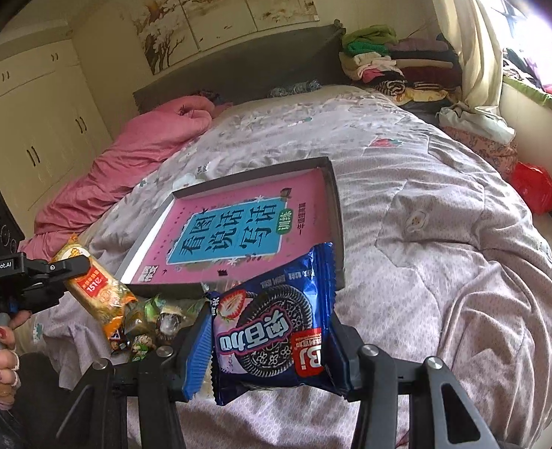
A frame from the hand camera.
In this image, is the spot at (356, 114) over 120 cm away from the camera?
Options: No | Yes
No

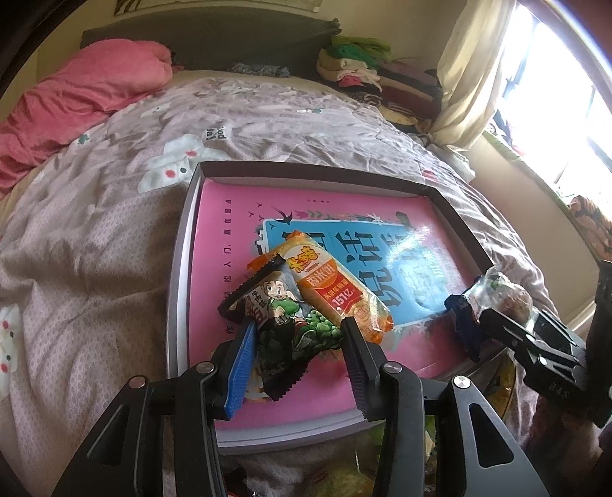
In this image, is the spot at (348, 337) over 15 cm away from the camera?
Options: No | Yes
No

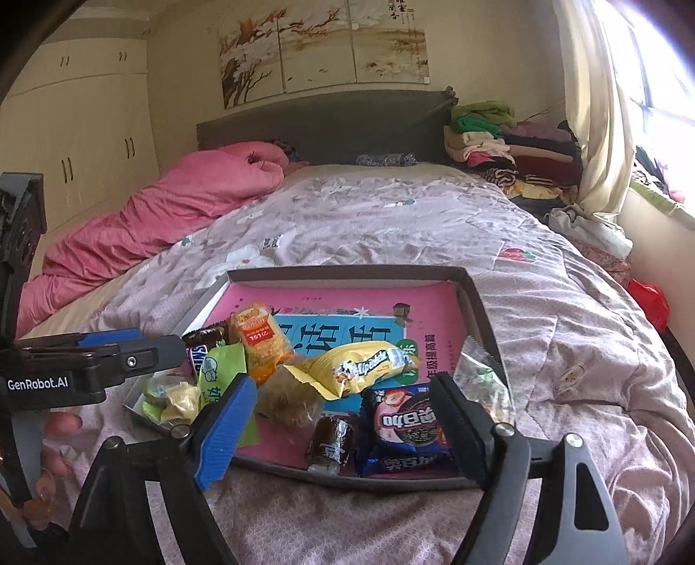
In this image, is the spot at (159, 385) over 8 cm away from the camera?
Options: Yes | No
Yes

